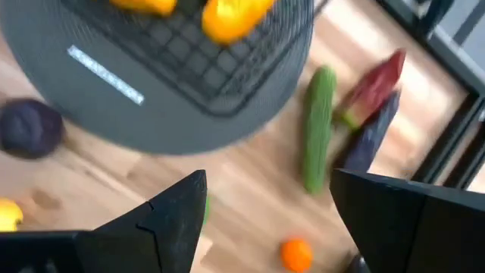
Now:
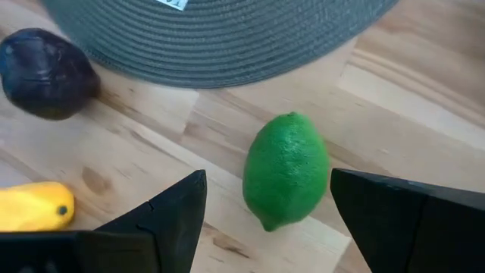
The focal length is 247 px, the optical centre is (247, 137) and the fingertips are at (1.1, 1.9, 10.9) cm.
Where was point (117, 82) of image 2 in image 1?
[80, 134]
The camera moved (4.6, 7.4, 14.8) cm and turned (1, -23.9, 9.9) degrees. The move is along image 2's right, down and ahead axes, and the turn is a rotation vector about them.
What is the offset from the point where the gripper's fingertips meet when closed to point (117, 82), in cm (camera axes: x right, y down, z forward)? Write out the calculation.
In image 1: (80, 134)
Lens distortion: small
Without the rotation = (80, 134) rotated by (-1, 23.9, -9.9) degrees = (204, 155)
Parallax in x = 204 - 117 = 87 px
Pixels from centre = 204 - 247 = -43 px
Depth = (focal length · move right - pixels from centre · move ahead) / parallax = (247 · 4.6 - (-43) · 14.8) / 87 = (1136.2 - (-636.4)) / 87 = 1772.6 / 87 = 20.4 cm
Right of the camera = (x - centre x) · depth / focal length = (117 - 247) · 20.4 / 247 = -10.7 cm
Down from the camera = (y - centre y) · depth / focal length = (82 - 137) · 20.4 / 247 = -4.5 cm
From the fingertips = (right, down, depth) - fingertips = (-10.7, -4.5, 20.4) - (1.1, 1.9, 10.9) = (-11.8, -6.4, 9.5) cm
Would the fingertips close on that exact spot? no
